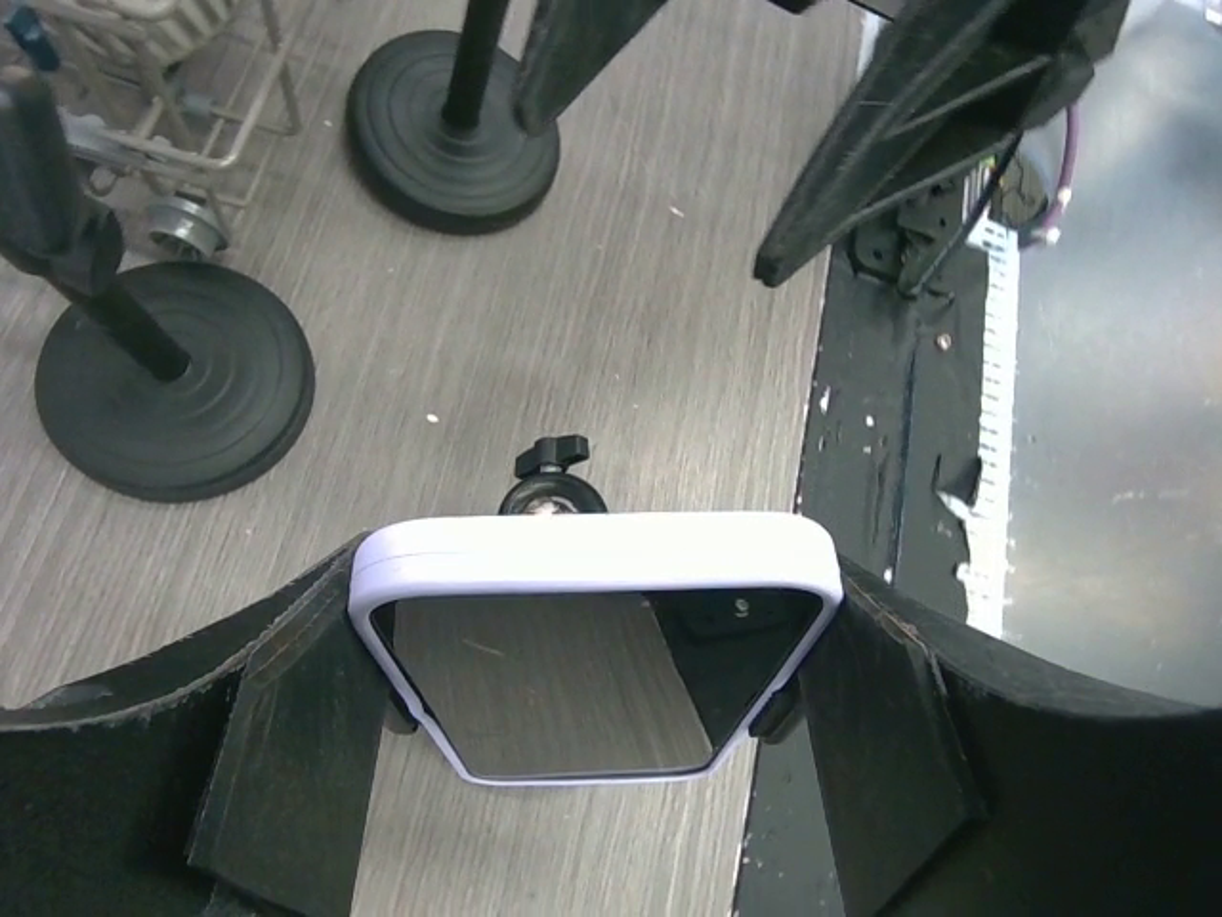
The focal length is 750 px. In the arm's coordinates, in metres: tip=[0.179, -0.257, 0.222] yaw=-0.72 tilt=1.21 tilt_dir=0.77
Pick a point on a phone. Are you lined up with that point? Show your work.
Phone: at (566, 650)
Spot straight below the gripper: (595, 554)
Offset right in the image: about -0.009 m
Offset up in the image: about -0.021 m
Image right, in the arm's axes = (cos(yaw), sin(yaw)) = (cos(-0.72), sin(-0.72)) = (0.752, -0.659)
Image up, in the arm's axes = (-sin(yaw), cos(yaw)) = (0.659, 0.752)
Move = offset right * image right + offset up * image up = -0.009 * (0.752, -0.659) + (-0.021) * (0.659, 0.752) = (-0.021, -0.010) m
New position = tip + move = (0.179, -0.257) + (-0.021, -0.010) = (0.158, -0.267) m
Length of the move = sqrt((-0.021)^2 + (-0.010)^2) = 0.023 m
Lined up (within 0.02 m)? 0.023 >= 0.02, so no
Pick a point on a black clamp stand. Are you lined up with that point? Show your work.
Black clamp stand: at (176, 367)
Spot straight below the gripper: (595, 554)
Offset right in the image: about -0.147 m
Offset up in the image: about 0.108 m
Image right, in the arm's axes = (cos(yaw), sin(yaw)) = (cos(-0.72), sin(-0.72)) = (0.752, -0.659)
Image up, in the arm's axes = (-sin(yaw), cos(yaw)) = (0.659, 0.752)
Move = offset right * image right + offset up * image up = -0.147 * (0.752, -0.659) + 0.108 * (0.659, 0.752) = (-0.039, 0.178) m
New position = tip + move = (0.179, -0.257) + (-0.039, 0.178) = (0.140, -0.079) m
Length of the move = sqrt((-0.039)^2 + 0.178^2) = 0.182 m
Lined up (within 0.02 m)? 0.182 >= 0.02, so no
